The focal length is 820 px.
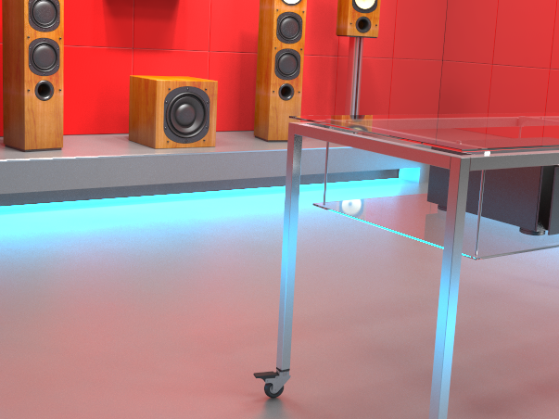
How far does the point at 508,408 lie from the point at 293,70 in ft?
10.1

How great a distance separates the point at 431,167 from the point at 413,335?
2.38 ft

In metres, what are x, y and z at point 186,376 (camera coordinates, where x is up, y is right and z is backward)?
(-0.43, -0.24, -2.13)

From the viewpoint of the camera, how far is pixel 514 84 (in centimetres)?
560

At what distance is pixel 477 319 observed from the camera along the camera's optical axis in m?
2.66

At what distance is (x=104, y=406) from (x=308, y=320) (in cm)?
82

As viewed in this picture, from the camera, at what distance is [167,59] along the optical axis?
16.1 ft

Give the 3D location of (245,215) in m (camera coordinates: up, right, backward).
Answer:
(-0.03, -0.17, -4.01)

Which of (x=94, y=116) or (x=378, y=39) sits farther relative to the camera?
(x=378, y=39)

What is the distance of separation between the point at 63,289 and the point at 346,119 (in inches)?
52.3

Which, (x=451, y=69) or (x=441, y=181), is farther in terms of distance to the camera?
(x=451, y=69)

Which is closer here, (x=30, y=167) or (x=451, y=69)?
(x=30, y=167)

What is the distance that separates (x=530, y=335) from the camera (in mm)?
2543

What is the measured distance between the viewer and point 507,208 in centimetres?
177

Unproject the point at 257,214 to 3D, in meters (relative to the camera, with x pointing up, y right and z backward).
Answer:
(-0.02, -0.11, -4.05)

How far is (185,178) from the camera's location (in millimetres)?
4251

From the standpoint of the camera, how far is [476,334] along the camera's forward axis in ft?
8.29

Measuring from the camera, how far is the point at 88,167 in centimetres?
395

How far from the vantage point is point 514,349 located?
242 centimetres

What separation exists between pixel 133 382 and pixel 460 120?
1.04 meters

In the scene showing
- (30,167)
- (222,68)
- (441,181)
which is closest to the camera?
(441,181)

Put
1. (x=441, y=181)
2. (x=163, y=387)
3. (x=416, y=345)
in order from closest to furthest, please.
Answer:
(x=441, y=181), (x=163, y=387), (x=416, y=345)

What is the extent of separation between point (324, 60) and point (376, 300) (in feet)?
9.99
